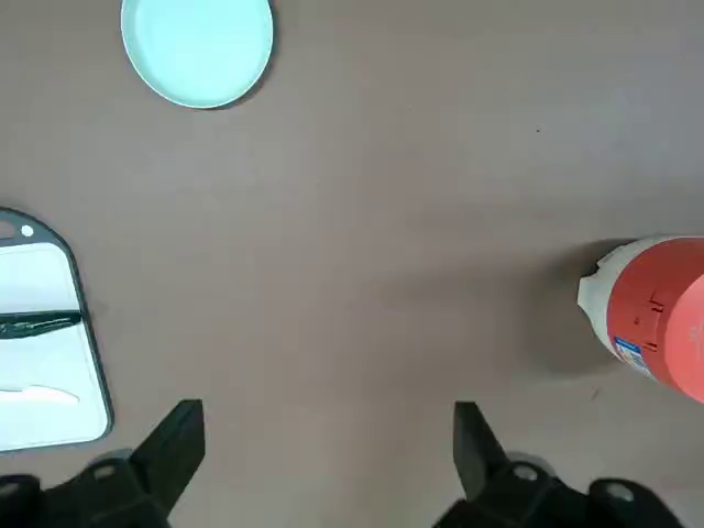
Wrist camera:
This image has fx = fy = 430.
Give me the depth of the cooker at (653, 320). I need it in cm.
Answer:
I'd estimate 44.1 centimetres.
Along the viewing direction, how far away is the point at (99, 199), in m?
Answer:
Estimated at 0.548 metres.
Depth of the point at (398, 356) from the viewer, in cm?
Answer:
Somewhere near 59.5 centimetres.
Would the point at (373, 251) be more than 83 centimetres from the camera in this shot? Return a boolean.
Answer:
False
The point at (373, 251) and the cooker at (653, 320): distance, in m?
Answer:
0.322 metres
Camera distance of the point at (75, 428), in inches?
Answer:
The camera is 23.8 inches from the point at (75, 428).
